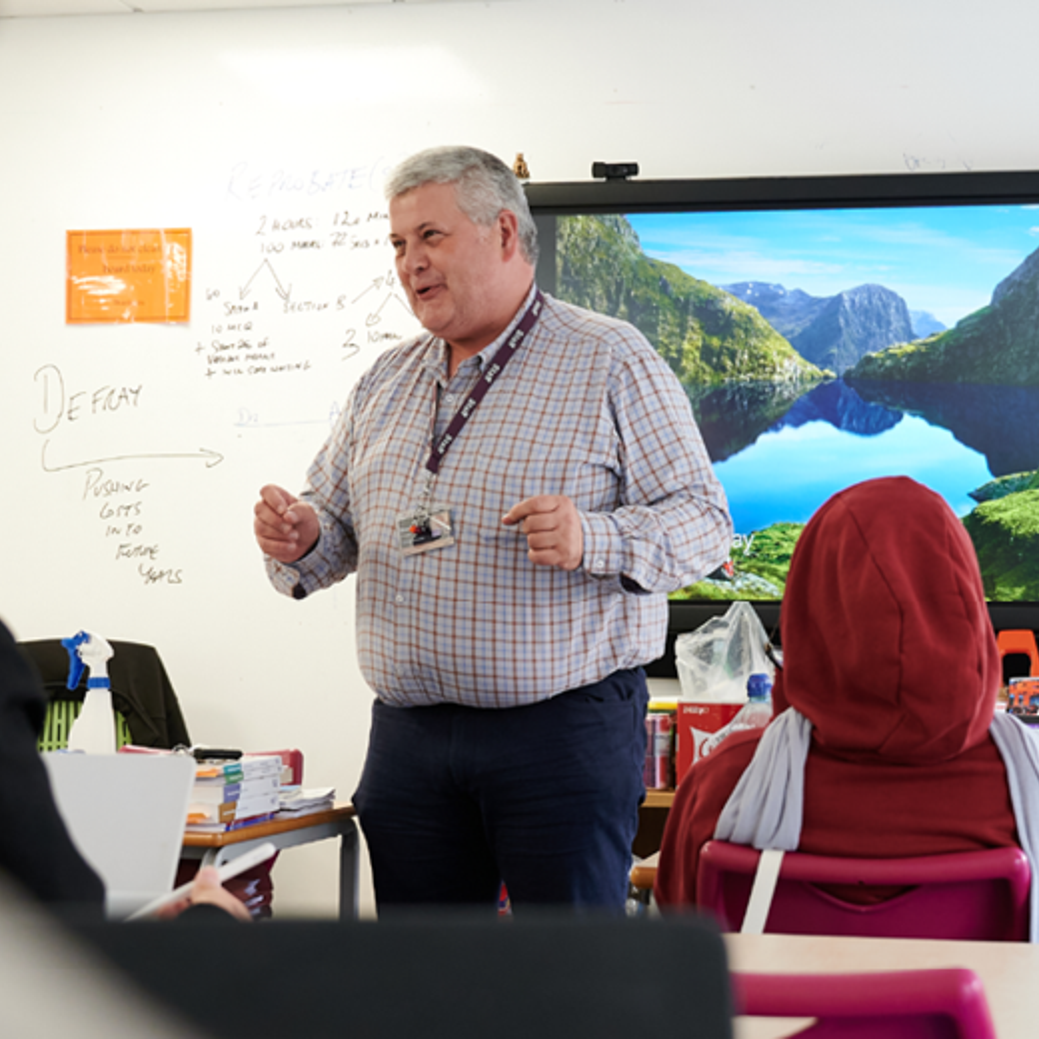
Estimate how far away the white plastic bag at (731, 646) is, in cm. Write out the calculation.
Edge pixels: (675, 665), (776, 665)
Real span ~ 19.0 cm
Span in the image = 776 - 675 = 101 px
Focal length ~ 1690 px
Depth = focal length * real span / span in the image = 1690 * 19.0 / 101 = 317.9 cm
